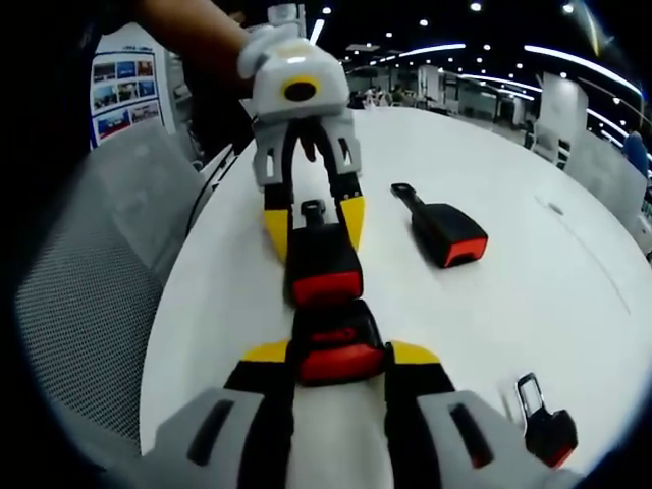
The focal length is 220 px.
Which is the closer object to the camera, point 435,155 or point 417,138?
point 435,155

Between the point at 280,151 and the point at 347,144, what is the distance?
58mm

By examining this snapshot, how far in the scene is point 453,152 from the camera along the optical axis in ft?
1.386

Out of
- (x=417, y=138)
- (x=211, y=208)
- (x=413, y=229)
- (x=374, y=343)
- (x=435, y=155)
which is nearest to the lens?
(x=374, y=343)

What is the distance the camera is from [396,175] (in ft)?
1.022

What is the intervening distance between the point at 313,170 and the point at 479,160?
38.7 cm

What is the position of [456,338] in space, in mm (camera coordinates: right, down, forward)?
(84, 61, 119)

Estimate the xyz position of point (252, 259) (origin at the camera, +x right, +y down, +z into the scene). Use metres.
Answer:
(-0.077, 0.010, 0.193)

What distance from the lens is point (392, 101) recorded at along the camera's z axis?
4.355 m

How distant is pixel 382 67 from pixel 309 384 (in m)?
6.571

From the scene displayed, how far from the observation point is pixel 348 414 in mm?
93

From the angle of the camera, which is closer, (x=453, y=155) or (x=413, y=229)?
(x=413, y=229)

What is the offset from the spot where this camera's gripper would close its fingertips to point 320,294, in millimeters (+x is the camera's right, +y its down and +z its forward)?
(-12, -33, 9)

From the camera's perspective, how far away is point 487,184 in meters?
0.289

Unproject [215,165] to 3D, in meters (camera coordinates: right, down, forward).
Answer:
(-0.414, -0.294, 0.635)

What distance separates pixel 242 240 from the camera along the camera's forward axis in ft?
0.707

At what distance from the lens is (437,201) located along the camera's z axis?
0.248 m

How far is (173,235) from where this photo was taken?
24.2 centimetres

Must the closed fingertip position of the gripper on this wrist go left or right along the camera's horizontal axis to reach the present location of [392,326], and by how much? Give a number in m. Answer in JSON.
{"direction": "right", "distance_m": 0.036}

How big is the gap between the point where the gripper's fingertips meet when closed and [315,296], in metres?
0.036

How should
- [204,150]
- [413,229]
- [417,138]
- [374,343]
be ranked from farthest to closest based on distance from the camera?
[204,150] > [417,138] > [413,229] > [374,343]

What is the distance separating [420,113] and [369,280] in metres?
1.312

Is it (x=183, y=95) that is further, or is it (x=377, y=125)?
(x=183, y=95)

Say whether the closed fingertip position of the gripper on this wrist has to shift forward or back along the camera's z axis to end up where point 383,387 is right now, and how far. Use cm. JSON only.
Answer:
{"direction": "back", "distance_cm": 2.2}

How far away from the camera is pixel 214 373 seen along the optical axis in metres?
0.111

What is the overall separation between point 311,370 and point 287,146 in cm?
17.4

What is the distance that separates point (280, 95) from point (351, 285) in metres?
0.130
